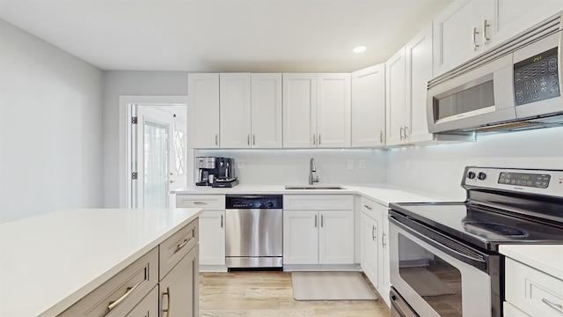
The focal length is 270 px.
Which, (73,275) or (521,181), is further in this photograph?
(521,181)

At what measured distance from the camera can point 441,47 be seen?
1811 mm

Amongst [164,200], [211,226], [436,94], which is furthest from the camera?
[164,200]

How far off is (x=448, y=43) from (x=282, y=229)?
7.04 feet

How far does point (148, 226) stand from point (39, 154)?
7.18ft

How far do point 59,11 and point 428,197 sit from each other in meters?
3.28

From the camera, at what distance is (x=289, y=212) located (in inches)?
113

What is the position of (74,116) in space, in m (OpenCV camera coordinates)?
(-2.33, -0.47, 3.03)

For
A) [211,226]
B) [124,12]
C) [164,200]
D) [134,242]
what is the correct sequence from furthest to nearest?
[164,200] → [211,226] → [124,12] → [134,242]

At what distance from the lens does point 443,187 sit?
2221mm

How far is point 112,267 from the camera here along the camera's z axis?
80 centimetres

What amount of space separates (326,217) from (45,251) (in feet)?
7.68

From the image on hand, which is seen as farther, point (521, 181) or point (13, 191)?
point (13, 191)

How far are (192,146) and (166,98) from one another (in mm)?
875

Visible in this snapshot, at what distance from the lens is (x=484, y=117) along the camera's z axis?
52.7 inches

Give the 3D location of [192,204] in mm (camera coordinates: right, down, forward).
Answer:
(-944, 488, 2850)

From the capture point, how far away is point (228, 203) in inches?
112

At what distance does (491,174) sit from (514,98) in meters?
0.59

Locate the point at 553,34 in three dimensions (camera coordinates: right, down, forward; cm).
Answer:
(102, -46, 101)

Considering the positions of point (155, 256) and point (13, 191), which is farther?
point (13, 191)

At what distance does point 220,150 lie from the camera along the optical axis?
3381mm

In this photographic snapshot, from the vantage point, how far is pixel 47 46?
8.73ft

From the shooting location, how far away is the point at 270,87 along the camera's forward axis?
313cm
